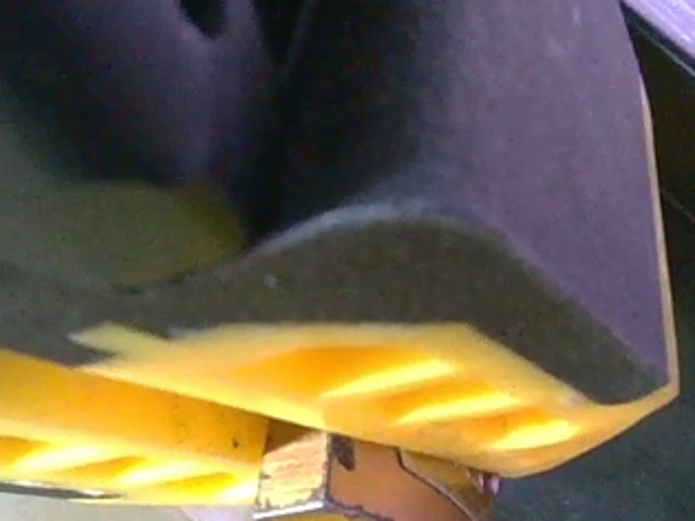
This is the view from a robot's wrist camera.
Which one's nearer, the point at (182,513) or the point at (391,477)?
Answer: the point at (391,477)
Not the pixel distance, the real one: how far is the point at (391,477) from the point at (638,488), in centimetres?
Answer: 6.5 cm
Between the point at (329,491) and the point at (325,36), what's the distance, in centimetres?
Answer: 3.8 cm
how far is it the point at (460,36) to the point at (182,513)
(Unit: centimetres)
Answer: 11.3 cm
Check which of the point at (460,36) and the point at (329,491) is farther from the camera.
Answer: the point at (329,491)
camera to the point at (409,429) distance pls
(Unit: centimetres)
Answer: 6.5 cm
